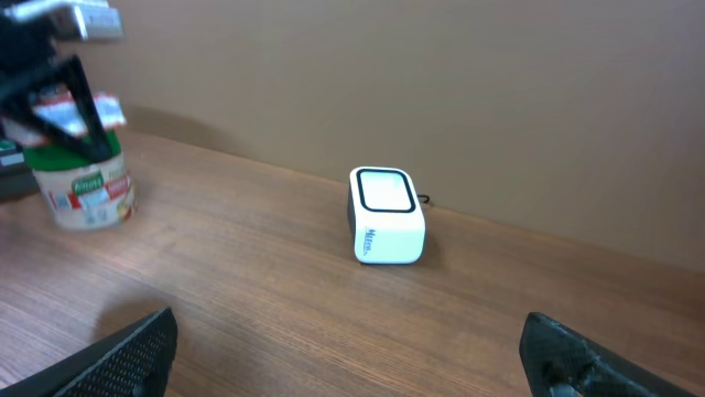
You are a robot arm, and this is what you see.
Question: When rendering a z-buffer whose values increase with distance from the camera, which has the larger value, the white box-shaped barcode scanner or the green lid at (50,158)?
Answer: the white box-shaped barcode scanner

Question: Starting at the green lid in the picture, which direction, left or right, leads horizontally to the white box-shaped barcode scanner?
Answer: right

Question: To slip past the green lid without contact, should the gripper travel along the left or right part of the frame?
Answer: right

Question: In a 180-degree rotated copy of this photo, is the gripper to the left of the white box-shaped barcode scanner?
Answer: no

Question: A robot must reject the incorrect claim about distance to the camera. Which does it reject: the green lid is nearer or the white box-shaped barcode scanner is nearer?
Answer: the white box-shaped barcode scanner is nearer

